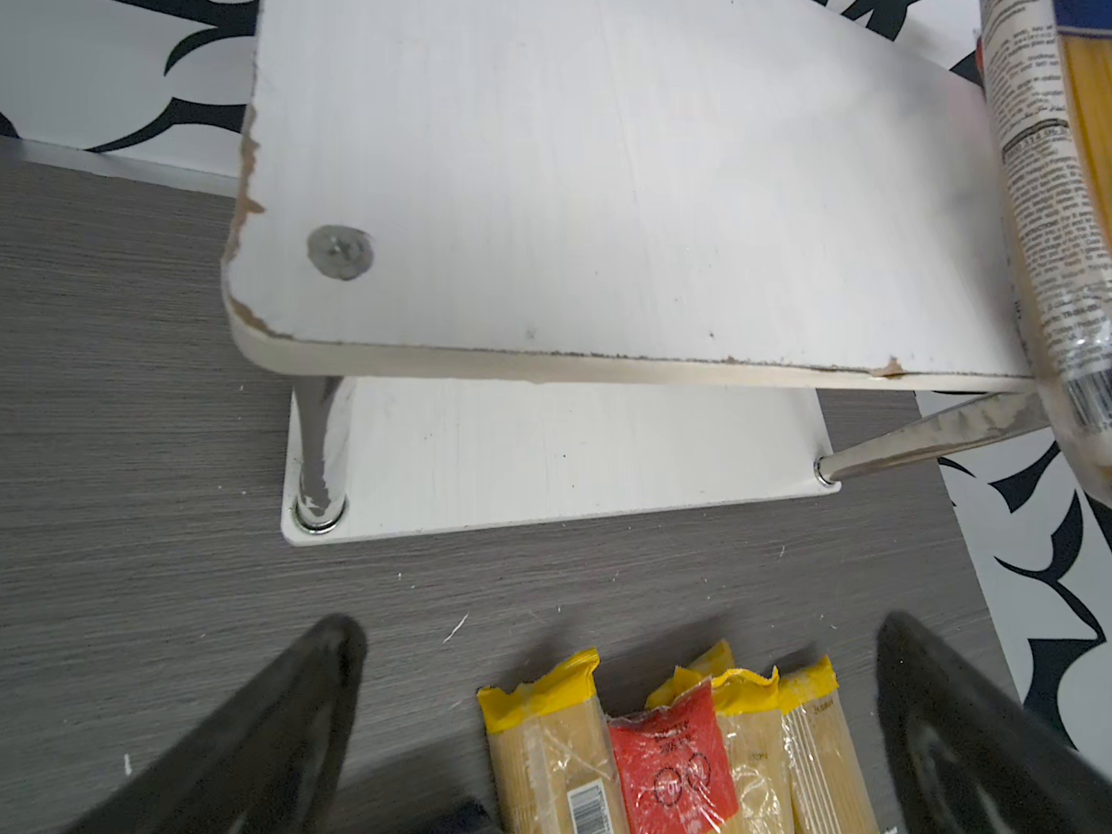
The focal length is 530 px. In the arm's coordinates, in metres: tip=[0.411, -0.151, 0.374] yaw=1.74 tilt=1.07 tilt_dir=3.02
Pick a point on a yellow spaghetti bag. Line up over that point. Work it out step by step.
Yellow spaghetti bag: at (547, 730)
Spot straight below the gripper: (375, 671)
Gap right in the picture ≈ 0.114 m
Gap up in the picture ≈ -0.034 m
Picture right, in the arm's axes = (cos(yaw), sin(yaw)) = (cos(1.74), sin(1.74)) = (-0.168, 0.986)
Picture up, in the arm's axes = (-sin(yaw), cos(yaw)) = (-0.986, -0.168)
Move = gap right × picture right + gap up × picture up = 0.114 × (-0.168, 0.986) + (-0.034) × (-0.986, -0.168) = (0.014, 0.118) m
New position = tip + move = (0.411, -0.151) + (0.014, 0.118) = (0.425, -0.033) m
Distance to move = √(0.014² + 0.118²) = 0.119 m
Lined up before moving (within 0.02 m)? 0.119 ≥ 0.02, so no
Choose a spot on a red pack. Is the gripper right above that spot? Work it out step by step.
Red pack: at (669, 747)
Spot straight below the gripper: (375, 671)
Gap right in the picture ≈ 0.200 m
Gap up in the picture ≈ -0.044 m
Picture right, in the arm's axes = (cos(yaw), sin(yaw)) = (cos(1.74), sin(1.74)) = (-0.168, 0.986)
Picture up, in the arm's axes = (-sin(yaw), cos(yaw)) = (-0.986, -0.168)
Move = gap right × picture right + gap up × picture up = 0.200 × (-0.168, 0.986) + (-0.044) × (-0.986, -0.168) = (0.010, 0.205) m
New position = tip + move = (0.411, -0.151) + (0.010, 0.205) = (0.421, 0.054) m
Distance to move = √(0.010² + 0.205²) = 0.205 m
Lined up (within 0.02 m)? 0.205 ≥ 0.02, so no
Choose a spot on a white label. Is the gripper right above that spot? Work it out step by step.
White label: at (589, 803)
Spot straight below the gripper: (375, 671)
Gap right in the picture ≈ 0.143 m
Gap up in the picture ≈ -0.072 m
Picture right, in the arm's axes = (cos(yaw), sin(yaw)) = (cos(1.74), sin(1.74)) = (-0.168, 0.986)
Picture up, in the arm's axes = (-sin(yaw), cos(yaw)) = (-0.986, -0.168)
Move = gap right × picture right + gap up × picture up = 0.143 × (-0.168, 0.986) + (-0.072) × (-0.986, -0.168) = (0.047, 0.153) m
New position = tip + move = (0.411, -0.151) + (0.047, 0.153) = (0.458, 0.002) m
Distance to move = √(0.047² + 0.153²) = 0.160 m
Lined up (within 0.02 m)? 0.160 ≥ 0.02, so no
